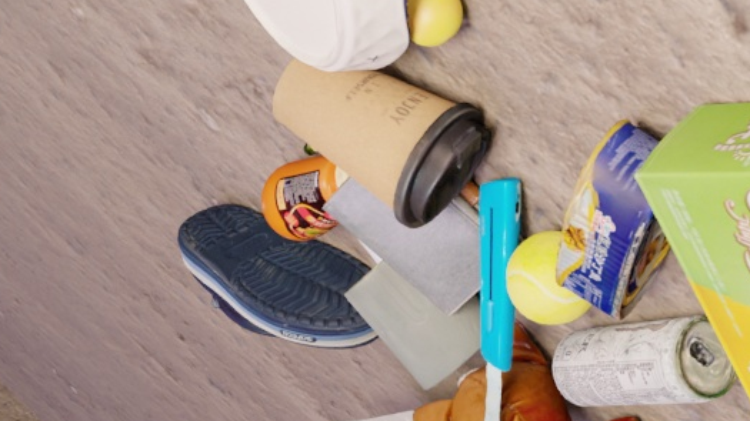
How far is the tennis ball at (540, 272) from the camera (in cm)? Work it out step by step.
Opposite edges: (526, 237), (560, 325)
True size parallel to the image plane ≈ 6.5 cm
Size in the image = √((560 - 526)² + (325 - 237)²) = 94 px
Focal length ≈ 1310 px
Distance from the camera = focal length · true size / size in the image = 1310 · 6.5 / 94 = 90.6 cm
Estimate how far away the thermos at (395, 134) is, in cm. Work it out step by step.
Opposite edges: (293, 61), (456, 196)
True size parallel to the image plane ≈ 14.4 cm
Size in the image = √((456 - 293)² + (196 - 61)²) = 212 px
Distance from the camera = focal length · true size / size in the image = 1310 · 14.4 / 212 = 89.0 cm
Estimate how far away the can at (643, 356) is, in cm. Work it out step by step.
Opposite edges: (553, 374), (727, 356)
True size parallel to the image plane ≈ 12.2 cm
Size in the image = √((727 - 553)² + (374 - 356)²) = 175 px
Distance from the camera = focal length · true size / size in the image = 1310 · 12.2 / 175 = 91.3 cm
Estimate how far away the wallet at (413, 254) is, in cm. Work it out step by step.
Opposite edges: (345, 181), (478, 292)
True size parallel to the image plane ≈ 12.9 cm
Size in the image = √((478 - 345)² + (292 - 181)²) = 173 px
Distance from the camera = focal length · true size / size in the image = 1310 · 12.9 / 173 = 97.7 cm
